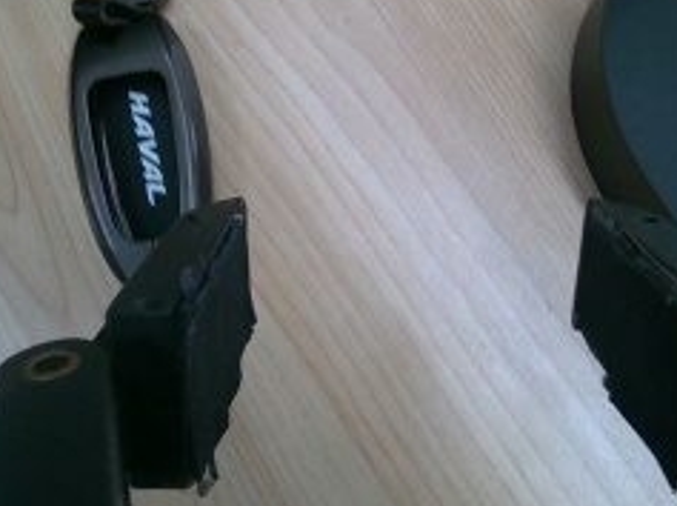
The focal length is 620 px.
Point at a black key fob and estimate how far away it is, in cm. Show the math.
Location: (138, 104)
Edges: (73, 101), (195, 83)
Span in pixels = sqrt((195 - 73)**2 + (101 - 83)**2) = 123 px
True span ~ 3.7 cm
Distance from the camera = focal length * true span / span in pixels = 620 * 3.7 / 123 = 18.7 cm
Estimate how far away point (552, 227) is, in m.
0.203
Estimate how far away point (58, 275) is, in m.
0.197
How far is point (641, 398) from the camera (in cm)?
8.0
